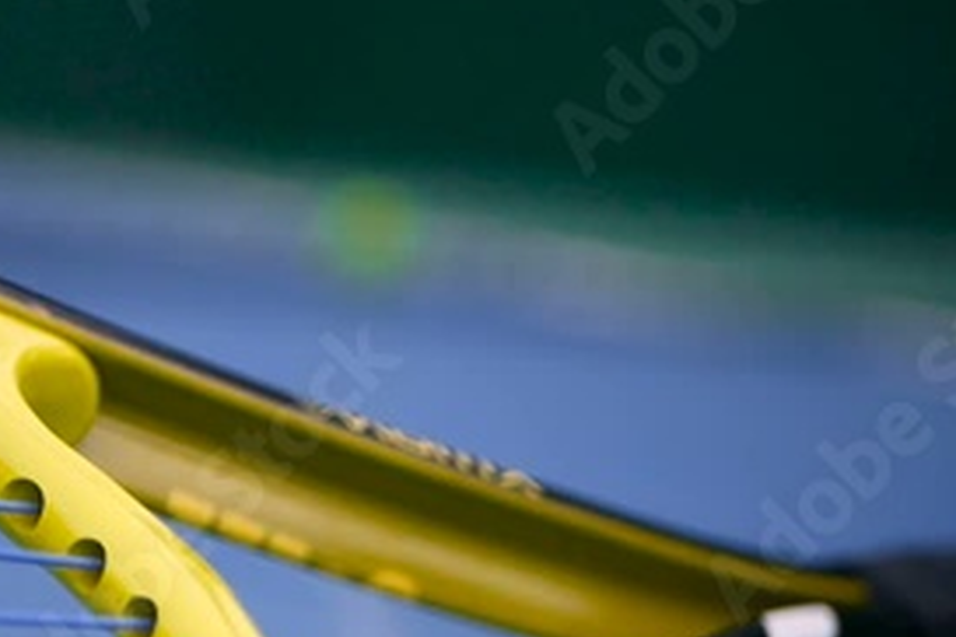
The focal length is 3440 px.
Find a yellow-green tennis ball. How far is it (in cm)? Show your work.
Location: (369, 232)
Endpoints: (351, 281), (390, 180)
Span in pixels = √((390 - 351)² + (281 - 180)²) = 108 px
Actual span ≈ 6.7 cm
Distance = focal length × actual span / span in pixels = 3440 × 6.7 / 108 = 213.4 cm
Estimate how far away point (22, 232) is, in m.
2.042
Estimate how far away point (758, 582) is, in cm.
138.8
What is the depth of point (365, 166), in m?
2.155
